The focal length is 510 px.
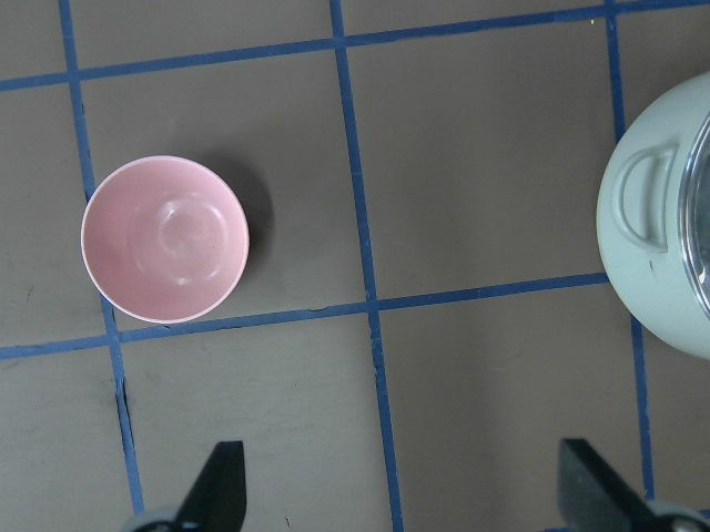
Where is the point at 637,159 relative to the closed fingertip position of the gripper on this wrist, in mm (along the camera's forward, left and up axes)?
(176, -171, 128)

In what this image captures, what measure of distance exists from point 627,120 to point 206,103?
0.378 metres

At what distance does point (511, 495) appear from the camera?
482mm

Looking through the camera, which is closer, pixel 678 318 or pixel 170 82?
pixel 678 318

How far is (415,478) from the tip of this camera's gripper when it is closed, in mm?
353

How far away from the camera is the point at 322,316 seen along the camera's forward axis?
47.2 cm

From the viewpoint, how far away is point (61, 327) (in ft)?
1.550

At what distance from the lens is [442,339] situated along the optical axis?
1.553 feet

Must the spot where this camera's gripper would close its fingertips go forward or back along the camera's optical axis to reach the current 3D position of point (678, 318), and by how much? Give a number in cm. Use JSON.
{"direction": "forward", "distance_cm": 21.5}

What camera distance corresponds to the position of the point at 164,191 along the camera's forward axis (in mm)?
445

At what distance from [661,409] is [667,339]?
10.2cm

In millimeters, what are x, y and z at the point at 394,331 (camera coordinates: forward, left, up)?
(473, -32, -62)

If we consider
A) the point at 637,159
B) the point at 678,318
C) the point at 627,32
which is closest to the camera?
the point at 637,159

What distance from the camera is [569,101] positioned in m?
0.460

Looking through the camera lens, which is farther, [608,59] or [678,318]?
[608,59]

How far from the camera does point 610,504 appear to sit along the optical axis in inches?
4.47

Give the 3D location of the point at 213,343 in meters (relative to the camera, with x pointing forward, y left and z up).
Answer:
(0.473, 0.135, -0.072)

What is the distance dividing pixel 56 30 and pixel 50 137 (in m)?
0.095

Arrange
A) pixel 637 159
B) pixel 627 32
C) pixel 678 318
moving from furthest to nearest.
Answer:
pixel 627 32 → pixel 678 318 → pixel 637 159

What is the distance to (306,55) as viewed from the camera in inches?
18.01

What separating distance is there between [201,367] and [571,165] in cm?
38.6

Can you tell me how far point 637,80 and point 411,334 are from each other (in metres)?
0.306

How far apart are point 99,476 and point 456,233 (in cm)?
40.4

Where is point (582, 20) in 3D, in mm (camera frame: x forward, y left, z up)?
(456, -199, 218)

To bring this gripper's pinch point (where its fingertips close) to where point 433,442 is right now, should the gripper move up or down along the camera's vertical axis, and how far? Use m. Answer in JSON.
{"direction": "down", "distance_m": 0.108}

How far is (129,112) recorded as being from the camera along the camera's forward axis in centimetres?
46.0
